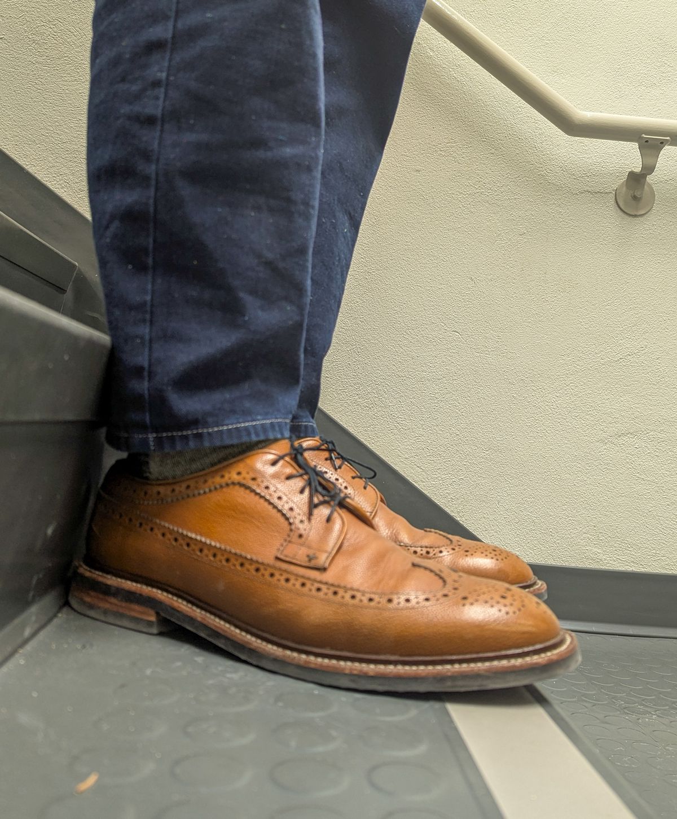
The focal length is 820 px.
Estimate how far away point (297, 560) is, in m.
0.480
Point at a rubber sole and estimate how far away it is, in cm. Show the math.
Location: (302, 662)
Endpoints: (69, 600), (568, 670)
Size in the image = √((568 − 69)² + (670 − 600)²) = 504 px
Actual size ≈ 28.5 cm
Distance = focal length × actual size / size in the image = 820 × 28.5 / 504 = 46.4 cm
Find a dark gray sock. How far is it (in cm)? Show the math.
Location: (186, 459)
Endpoints: (128, 469), (274, 439)
Size in the image = √((274 − 128)² + (469 − 439)²) = 149 px
Actual size ≈ 9.3 cm
Distance = focal length × actual size / size in the image = 820 × 9.3 / 149 = 51.2 cm
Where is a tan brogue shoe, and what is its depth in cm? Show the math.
Location: (303, 584)
Endpoints: (94, 522), (577, 662)
Size in the image = √((577 − 94)² + (662 − 522)²) = 503 px
Actual size ≈ 29.5 cm
Distance = focal length × actual size / size in the image = 820 × 29.5 / 503 = 48.1 cm
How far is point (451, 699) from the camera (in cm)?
45.0
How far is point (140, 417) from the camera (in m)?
0.501
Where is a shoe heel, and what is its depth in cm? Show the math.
Location: (117, 610)
Endpoints: (69, 594), (172, 630)
Size in the image = √((172 − 69)² + (630 − 594)²) = 109 px
Actual size ≈ 6.9 cm
Distance = focal length × actual size / size in the image = 820 × 6.9 / 109 = 51.9 cm
